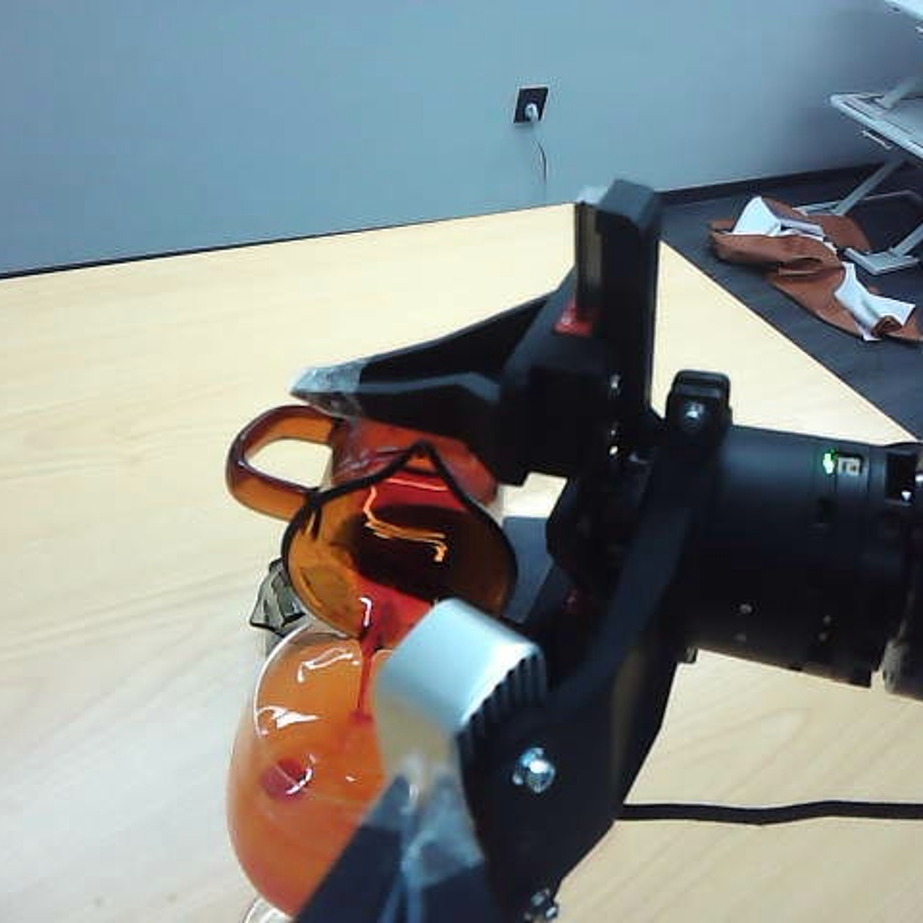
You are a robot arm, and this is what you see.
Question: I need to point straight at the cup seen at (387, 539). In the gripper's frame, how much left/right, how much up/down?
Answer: left 2.1 cm and down 4.6 cm

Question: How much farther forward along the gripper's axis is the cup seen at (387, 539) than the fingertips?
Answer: 12.1 cm

